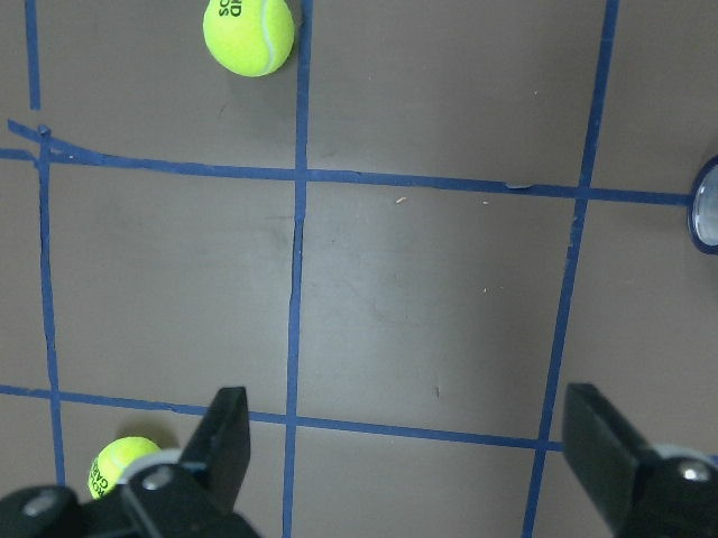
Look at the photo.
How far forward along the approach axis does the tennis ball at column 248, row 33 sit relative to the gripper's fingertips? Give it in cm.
around 24.4 centimetres
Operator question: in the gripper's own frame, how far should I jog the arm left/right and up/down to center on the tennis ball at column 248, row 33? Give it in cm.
left by 10.1 centimetres, then up by 15.6 centimetres
